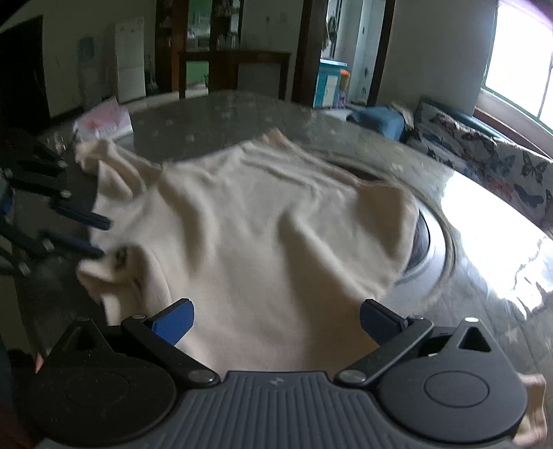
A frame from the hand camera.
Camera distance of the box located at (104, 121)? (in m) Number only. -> 0.355
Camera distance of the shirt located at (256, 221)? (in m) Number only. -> 0.255
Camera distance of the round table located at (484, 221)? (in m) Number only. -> 0.322
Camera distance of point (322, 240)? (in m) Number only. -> 0.247
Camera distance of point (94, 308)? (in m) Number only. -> 0.161
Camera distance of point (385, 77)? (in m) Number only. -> 1.576
